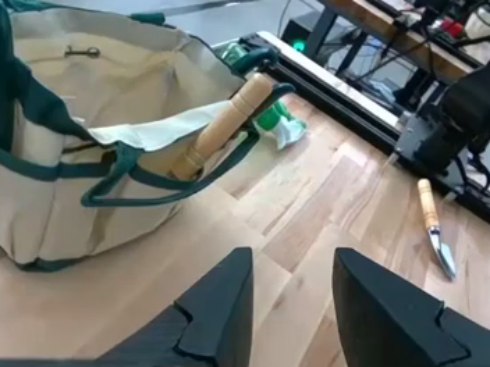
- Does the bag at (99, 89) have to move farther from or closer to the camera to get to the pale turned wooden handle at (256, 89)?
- closer
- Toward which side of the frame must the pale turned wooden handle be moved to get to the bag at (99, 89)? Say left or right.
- left
